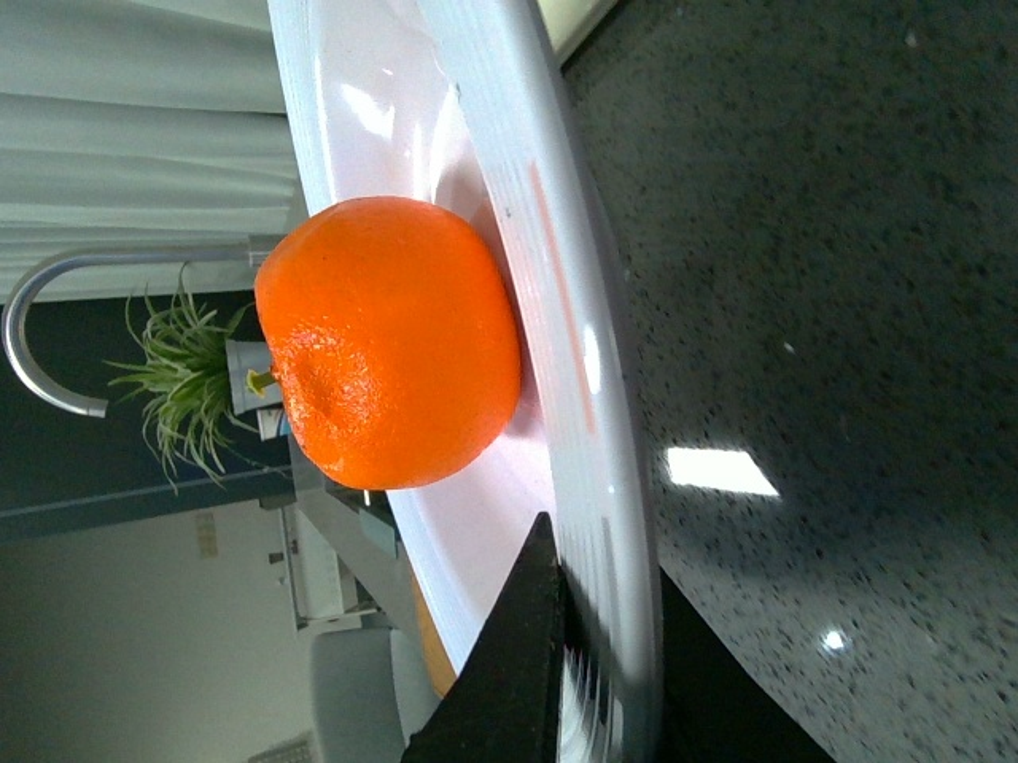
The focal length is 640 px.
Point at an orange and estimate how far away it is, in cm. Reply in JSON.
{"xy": [384, 302], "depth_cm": 12.4}
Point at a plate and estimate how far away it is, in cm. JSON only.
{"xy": [379, 115], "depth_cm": 17.0}
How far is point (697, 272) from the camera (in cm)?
20.6
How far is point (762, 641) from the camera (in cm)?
19.9
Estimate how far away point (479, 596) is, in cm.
17.7
